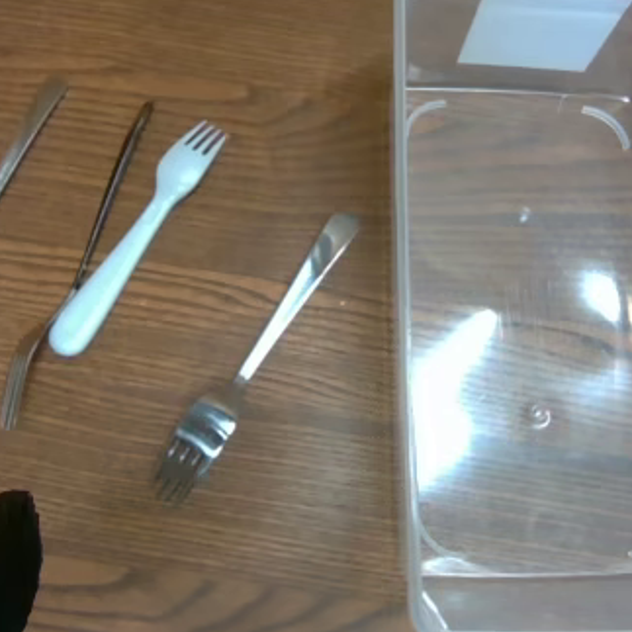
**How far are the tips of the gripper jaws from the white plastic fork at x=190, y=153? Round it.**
Approximately 12 in.

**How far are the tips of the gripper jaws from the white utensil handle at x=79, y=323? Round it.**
Approximately 11 in.

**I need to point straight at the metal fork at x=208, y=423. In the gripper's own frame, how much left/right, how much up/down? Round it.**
3 in left; 5 in down.

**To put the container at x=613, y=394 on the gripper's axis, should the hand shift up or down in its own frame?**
Down.

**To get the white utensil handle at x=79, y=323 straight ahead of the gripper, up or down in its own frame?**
Down.

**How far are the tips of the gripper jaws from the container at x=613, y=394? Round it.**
Approximately 12 in.

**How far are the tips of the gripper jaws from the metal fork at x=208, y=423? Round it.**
Approximately 10 in.

